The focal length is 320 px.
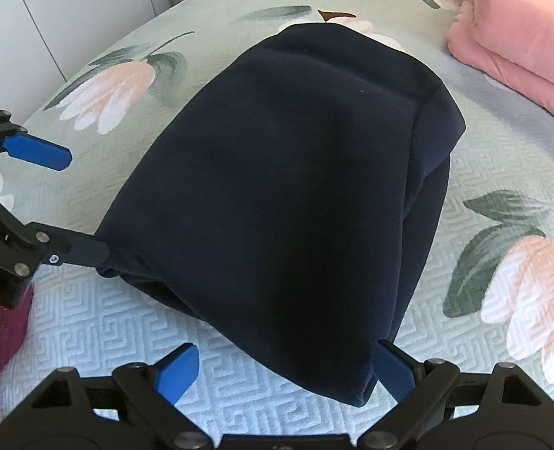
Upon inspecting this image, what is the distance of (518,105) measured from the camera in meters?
0.323

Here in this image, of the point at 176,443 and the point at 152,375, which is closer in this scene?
the point at 176,443

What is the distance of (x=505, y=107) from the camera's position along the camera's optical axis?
31.9 centimetres

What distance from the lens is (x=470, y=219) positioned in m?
0.240

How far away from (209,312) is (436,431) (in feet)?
0.458

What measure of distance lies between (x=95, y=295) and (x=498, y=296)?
0.322 metres

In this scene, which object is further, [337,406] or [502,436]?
[337,406]

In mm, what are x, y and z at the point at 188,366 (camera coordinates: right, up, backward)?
(-33, -51, -107)

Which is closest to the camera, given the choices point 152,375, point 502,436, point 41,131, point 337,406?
point 502,436

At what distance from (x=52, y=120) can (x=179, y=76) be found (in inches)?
7.83

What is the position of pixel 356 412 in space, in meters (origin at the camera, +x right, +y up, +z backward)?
(0.050, -0.117, -0.174)

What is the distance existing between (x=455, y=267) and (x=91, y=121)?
1.383 feet

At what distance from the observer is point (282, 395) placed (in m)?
0.183

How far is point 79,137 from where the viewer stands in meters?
0.331

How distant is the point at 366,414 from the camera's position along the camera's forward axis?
0.173m

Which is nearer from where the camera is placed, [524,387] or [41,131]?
[524,387]

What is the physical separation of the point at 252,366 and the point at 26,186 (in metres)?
0.341

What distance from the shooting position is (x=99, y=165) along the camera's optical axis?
0.302 meters

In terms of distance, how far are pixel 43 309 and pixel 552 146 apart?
580mm

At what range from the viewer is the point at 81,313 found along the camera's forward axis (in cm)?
21.9

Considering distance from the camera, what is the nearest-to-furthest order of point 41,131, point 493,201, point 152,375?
point 152,375
point 493,201
point 41,131

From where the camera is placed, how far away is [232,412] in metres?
0.178

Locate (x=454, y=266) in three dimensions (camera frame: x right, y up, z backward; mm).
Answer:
(137, -29, -221)
